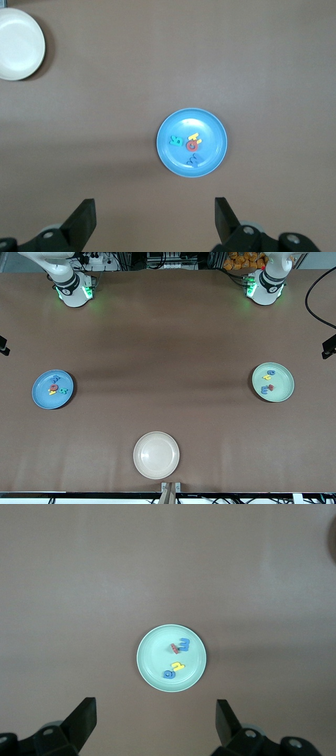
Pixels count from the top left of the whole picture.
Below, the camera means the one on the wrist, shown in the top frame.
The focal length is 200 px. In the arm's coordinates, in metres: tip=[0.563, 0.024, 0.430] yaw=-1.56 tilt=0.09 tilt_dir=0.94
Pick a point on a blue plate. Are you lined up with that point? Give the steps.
Blue plate: at (212, 157)
Where the gripper would land: (174, 138)
Gap right in the picture ~ 0.108 m
Gap up in the picture ~ -0.056 m
Picture right, in the arm's axes = (cos(yaw), sin(yaw)) = (cos(-1.56), sin(-1.56)) = (0.011, -1.000)
Picture up, in the arm's axes = (-sin(yaw), cos(yaw)) = (1.000, 0.011)
Move = gap right * picture right + gap up * picture up = 0.108 * (0.011, -1.000) + (-0.056) * (1.000, 0.011) = (-0.055, -0.109) m
Goal = tip + move = (0.563, 0.024) + (-0.055, -0.109) = (0.508, -0.085) m
Distance to move = sqrt((-0.055)**2 + (-0.109)**2) = 0.122 m
Lined up (within 0.02 m)? 0.122 >= 0.02, so no
